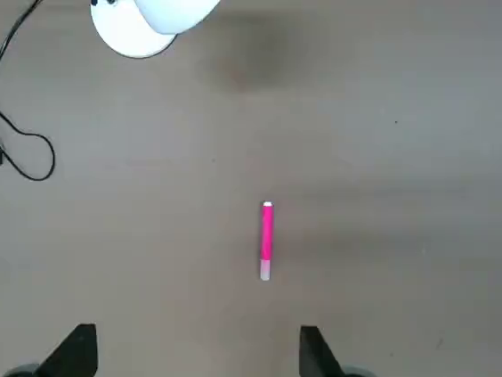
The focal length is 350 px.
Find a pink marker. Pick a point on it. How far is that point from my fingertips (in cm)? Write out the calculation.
Where the fingertips would meet: at (200, 331), depth ~ 15.6 cm
Pink marker: at (266, 241), depth ~ 57.8 cm
Forward = object depth - fingertip depth = 57.8 - 15.6 = 42.2 cm
Right of the fingertips ~ 8.8 cm
Down from the fingertips ~ -1.4 cm
Straight-line distance = sqrt(forward**2 + right**2 + down**2) = sqrt(42.2**2 + 8.8**2 + (-1.4)**2) = 43.1 cm
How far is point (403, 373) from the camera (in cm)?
61.9
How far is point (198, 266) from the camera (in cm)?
59.4
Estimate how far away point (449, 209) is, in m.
0.572
